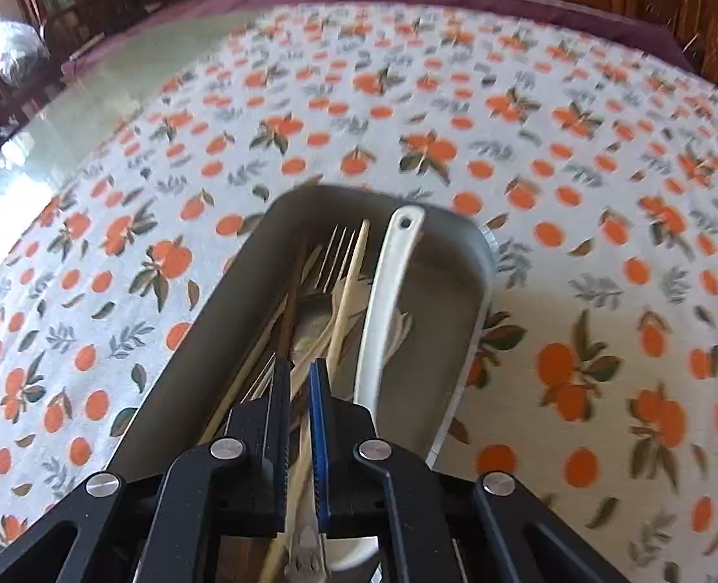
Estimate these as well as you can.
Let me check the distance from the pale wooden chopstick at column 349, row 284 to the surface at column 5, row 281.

Just about 352 millimetres.

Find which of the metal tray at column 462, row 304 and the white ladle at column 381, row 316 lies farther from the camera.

The farther one is the metal tray.

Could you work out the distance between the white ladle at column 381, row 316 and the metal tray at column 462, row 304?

It comes to 76 millimetres.

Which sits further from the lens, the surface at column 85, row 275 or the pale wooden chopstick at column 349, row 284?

Looks like the surface at column 85, row 275.

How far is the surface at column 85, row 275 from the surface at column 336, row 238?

My estimate is 212 millimetres.

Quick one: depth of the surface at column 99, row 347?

That's 232 millimetres.

